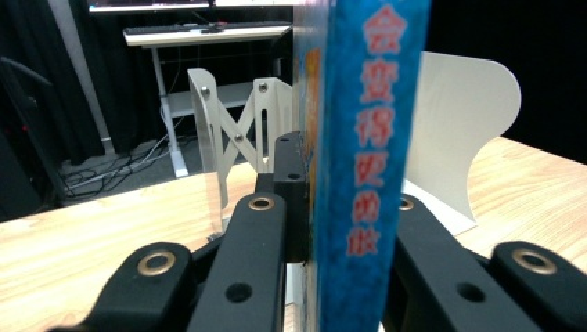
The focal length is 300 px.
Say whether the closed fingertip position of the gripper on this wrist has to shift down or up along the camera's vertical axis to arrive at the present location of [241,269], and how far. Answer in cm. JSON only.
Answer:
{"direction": "down", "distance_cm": 1.7}

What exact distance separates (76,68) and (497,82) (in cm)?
211.4

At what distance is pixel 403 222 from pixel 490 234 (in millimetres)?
320

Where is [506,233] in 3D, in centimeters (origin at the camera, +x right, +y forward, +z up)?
(23.2, 32.5, -7.3)

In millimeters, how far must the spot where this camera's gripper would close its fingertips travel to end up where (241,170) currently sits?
355

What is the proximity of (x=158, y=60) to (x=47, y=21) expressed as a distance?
0.559 metres

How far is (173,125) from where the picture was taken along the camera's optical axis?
1856 mm

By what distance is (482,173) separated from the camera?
43.5cm

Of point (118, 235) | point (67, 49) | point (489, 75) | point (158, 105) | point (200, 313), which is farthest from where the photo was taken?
point (158, 105)

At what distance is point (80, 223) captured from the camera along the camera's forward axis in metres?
0.353

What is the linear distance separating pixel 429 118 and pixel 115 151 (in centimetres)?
210.5

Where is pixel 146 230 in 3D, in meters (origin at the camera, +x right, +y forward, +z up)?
(-0.168, 0.340, -0.073)

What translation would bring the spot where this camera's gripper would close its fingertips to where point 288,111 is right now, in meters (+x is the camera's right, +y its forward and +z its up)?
(-0.015, 0.210, 0.061)

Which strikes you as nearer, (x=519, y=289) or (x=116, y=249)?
(x=519, y=289)

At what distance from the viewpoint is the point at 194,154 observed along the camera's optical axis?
1947mm

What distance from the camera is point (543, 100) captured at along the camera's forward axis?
0.816 m

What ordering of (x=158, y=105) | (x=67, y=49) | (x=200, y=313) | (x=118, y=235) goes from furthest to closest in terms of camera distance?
(x=158, y=105)
(x=67, y=49)
(x=118, y=235)
(x=200, y=313)

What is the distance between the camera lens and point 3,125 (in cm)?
114.1

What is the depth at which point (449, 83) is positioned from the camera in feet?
1.091

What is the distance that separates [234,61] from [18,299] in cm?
208.3

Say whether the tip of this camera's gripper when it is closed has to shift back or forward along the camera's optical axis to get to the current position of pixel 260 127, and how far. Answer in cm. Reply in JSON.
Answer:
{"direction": "forward", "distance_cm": 21.8}

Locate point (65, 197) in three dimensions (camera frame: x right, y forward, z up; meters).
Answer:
(-1.085, 1.419, -0.147)

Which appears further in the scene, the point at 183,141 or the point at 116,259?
the point at 183,141

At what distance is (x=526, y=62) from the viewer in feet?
2.777

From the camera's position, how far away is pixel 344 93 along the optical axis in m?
0.045

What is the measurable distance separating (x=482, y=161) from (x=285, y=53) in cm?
152.2

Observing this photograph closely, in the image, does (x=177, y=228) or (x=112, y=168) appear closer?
(x=177, y=228)
